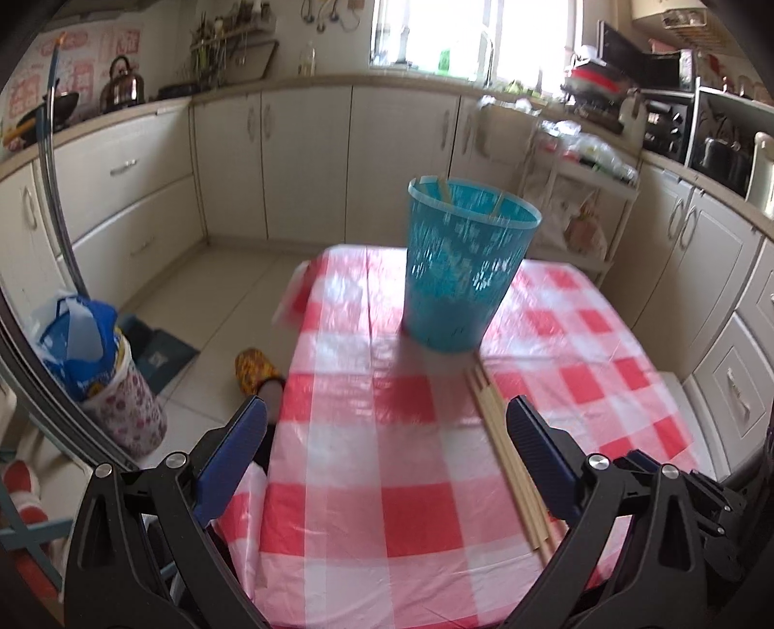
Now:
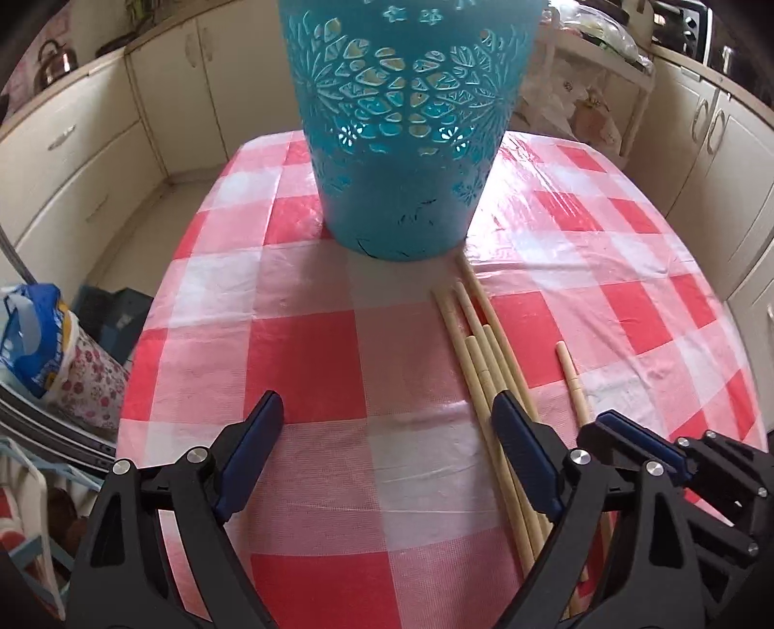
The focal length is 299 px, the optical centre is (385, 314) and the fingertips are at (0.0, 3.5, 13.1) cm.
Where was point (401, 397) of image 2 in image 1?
[452, 416]
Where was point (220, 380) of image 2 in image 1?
[356, 403]
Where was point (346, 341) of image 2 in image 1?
[424, 389]
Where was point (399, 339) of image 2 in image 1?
[449, 391]
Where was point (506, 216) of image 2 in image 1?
[505, 327]
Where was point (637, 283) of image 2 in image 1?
[585, 366]
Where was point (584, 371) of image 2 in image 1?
[543, 410]
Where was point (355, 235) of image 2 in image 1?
[427, 337]
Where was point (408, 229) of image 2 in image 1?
[455, 337]
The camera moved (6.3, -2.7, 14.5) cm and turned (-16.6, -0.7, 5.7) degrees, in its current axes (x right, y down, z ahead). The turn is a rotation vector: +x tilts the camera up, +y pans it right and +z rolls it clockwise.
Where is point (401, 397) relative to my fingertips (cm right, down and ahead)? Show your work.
In image 1: (452, 416)
Lens distortion: too large to triangulate
Depth by eye ≈ 12.6 cm
Right of the camera = (x - centre x) * depth / focal length = (401 - 385) * 12.6 / 299 = 0.7 cm
Down from the camera = (y - centre y) * depth / focal length = (397 - 314) * 12.6 / 299 = 3.5 cm
From the fingertips = (right, down, depth) - fingertips = (0.7, 3.5, 12.6) - (0.0, 3.5, 13.1) = (0.7, 0.0, -0.5) cm
Between the fingers? yes
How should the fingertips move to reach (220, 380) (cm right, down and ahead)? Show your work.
In image 1: (356, 403)
Lens distortion: too large to triangulate
Depth by eye ≈ 12.6 cm
Right of the camera ≈ -8.0 cm
Down from the camera ≈ 3.2 cm
From the fingertips = (right, down, depth) - fingertips = (-8.0, 3.2, 12.6) - (0.0, 3.5, 13.1) = (-8.0, -0.3, -0.5) cm
Between the fingers? no
